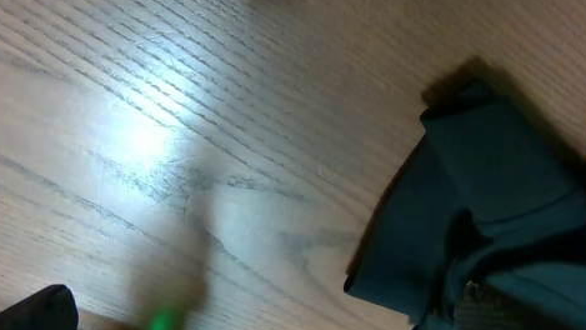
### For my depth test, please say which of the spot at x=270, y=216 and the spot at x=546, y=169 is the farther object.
spot at x=270, y=216

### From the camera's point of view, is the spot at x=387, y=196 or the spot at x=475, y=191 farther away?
spot at x=387, y=196

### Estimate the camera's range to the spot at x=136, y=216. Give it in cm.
24.4

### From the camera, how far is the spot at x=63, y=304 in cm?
8.7

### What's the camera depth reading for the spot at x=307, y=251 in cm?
26.5

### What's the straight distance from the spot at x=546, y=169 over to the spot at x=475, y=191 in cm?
3.6

